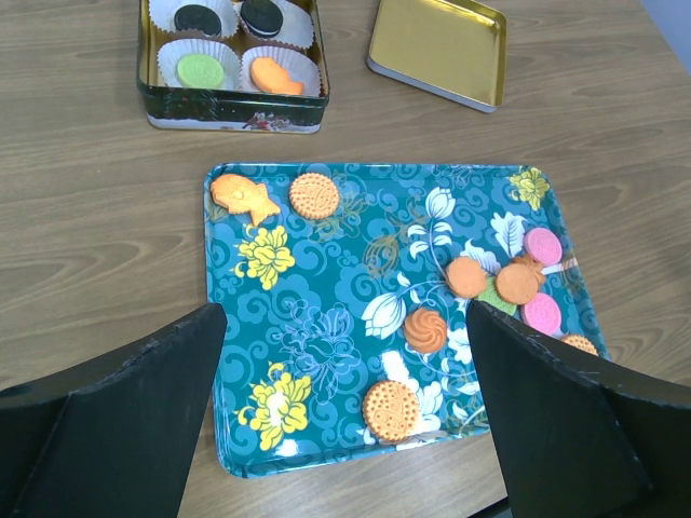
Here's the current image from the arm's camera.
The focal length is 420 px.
In this picture, the swirl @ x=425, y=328 is positioned, with respect to the patterned tray @ x=317, y=296, to the right.
The black cookie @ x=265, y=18, as compared with the swirl, is found further to the left in the image.
the on-screen vertical direction for getting the swirl to the black cookie is up
The way the patterned tray @ x=317, y=296 must go, vertically in the frame, to land at the black cookie is up.
